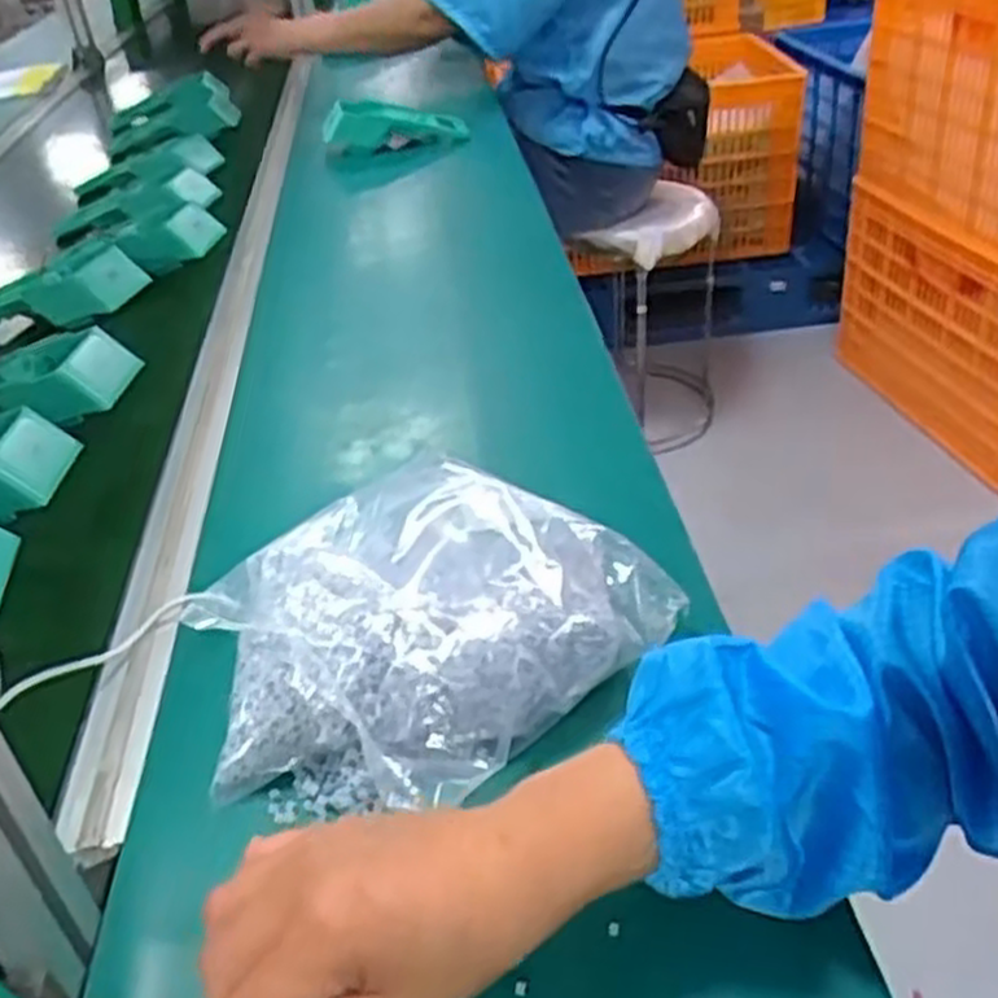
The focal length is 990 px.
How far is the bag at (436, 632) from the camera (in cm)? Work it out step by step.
Edges: (212, 799), (593, 520)
Physical span ~ 24.3 cm
Span in pixels = sqrt((593 - 212)**2 + (799 - 520)**2) = 472 px
Distance = focal length * physical span / span in pixels = 990 * 24.3 / 472 = 51.0 cm
